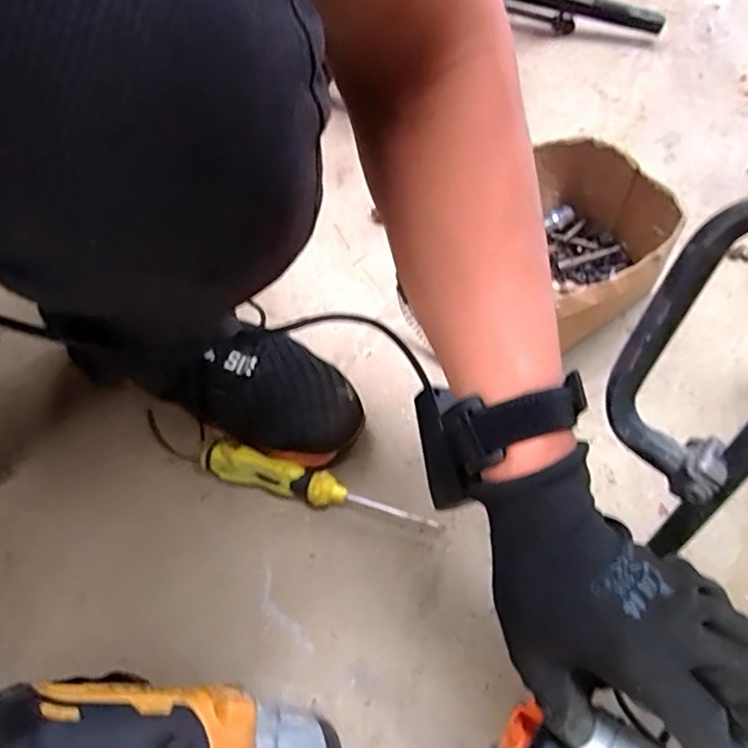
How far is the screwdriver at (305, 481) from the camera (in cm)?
47.1
